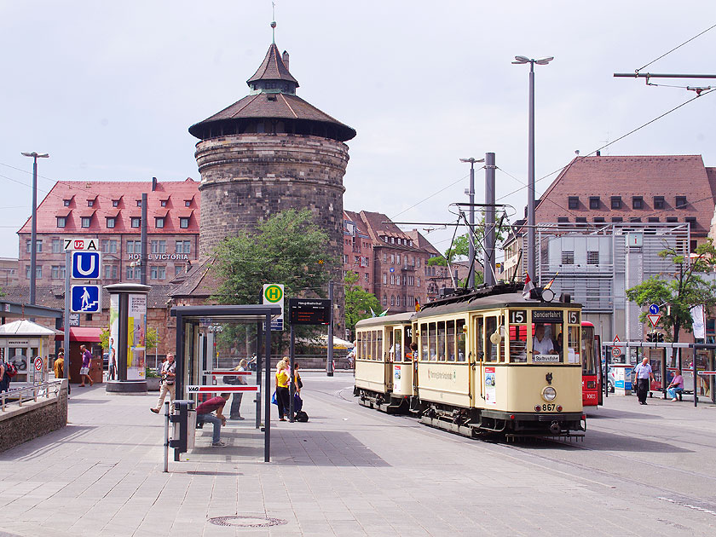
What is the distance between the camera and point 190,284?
67.6 meters

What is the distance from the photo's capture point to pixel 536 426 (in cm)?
1774

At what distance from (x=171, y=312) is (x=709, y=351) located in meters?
23.6

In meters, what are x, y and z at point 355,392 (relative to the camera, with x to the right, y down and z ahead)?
(-0.07, 3.99, 31.15)

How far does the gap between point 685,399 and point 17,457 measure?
26.6 m

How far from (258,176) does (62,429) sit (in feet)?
153

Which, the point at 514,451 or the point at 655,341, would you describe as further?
the point at 655,341

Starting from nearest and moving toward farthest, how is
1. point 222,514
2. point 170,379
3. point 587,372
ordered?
point 222,514 → point 170,379 → point 587,372

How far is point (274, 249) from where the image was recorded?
5963 centimetres

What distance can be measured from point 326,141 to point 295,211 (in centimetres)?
572

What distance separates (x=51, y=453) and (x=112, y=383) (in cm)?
1902

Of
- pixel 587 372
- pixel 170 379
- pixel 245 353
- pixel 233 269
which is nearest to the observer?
pixel 245 353

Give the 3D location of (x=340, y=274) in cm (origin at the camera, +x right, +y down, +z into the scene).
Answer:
(-123, 45, 6793)

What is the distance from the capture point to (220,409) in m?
14.8

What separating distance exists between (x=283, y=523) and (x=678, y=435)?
13739mm

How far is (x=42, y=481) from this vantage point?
1151cm

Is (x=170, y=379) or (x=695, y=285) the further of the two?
(x=695, y=285)

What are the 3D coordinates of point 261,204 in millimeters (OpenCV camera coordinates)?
(-6492, -4261, 64761)

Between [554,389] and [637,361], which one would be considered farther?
[637,361]

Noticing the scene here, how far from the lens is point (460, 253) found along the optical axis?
72.7 m

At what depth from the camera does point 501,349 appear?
17319 millimetres

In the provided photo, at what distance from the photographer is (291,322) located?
904 inches

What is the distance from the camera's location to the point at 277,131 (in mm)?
64845
